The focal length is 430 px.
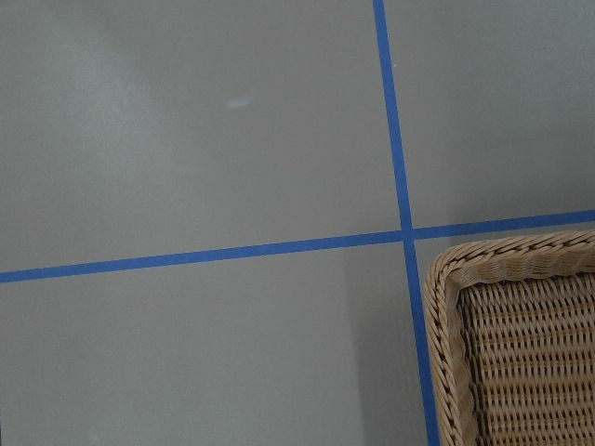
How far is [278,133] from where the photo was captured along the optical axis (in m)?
0.41

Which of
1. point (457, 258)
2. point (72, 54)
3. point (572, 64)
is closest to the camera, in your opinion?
point (457, 258)

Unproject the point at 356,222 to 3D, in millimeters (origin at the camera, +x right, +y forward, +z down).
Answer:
(54, 396, -2)

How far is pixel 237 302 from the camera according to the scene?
399 millimetres

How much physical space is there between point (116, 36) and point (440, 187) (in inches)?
13.85

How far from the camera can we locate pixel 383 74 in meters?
0.41

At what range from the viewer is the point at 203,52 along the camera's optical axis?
42.5 cm

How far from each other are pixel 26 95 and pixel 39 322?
23.0 cm

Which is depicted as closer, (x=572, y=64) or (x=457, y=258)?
(x=457, y=258)

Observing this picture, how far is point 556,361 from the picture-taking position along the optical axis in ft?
1.15

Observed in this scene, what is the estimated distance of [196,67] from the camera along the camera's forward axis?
1.391ft

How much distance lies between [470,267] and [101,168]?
34.9cm

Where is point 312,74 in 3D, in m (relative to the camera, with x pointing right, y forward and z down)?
(0.015, 0.412, -0.143)

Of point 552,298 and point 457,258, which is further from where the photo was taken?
point 552,298

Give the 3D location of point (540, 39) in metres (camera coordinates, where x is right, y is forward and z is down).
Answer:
(0.223, 0.395, -0.171)

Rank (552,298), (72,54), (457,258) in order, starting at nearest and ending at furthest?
(457,258) → (552,298) → (72,54)

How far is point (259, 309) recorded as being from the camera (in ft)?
1.30

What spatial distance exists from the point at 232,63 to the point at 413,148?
7.55 inches

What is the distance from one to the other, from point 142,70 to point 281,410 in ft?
1.16

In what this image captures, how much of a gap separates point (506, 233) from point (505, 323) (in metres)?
0.08

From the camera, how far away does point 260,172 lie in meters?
0.41

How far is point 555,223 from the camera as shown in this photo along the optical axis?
1.245 ft

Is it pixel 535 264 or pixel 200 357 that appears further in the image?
pixel 200 357
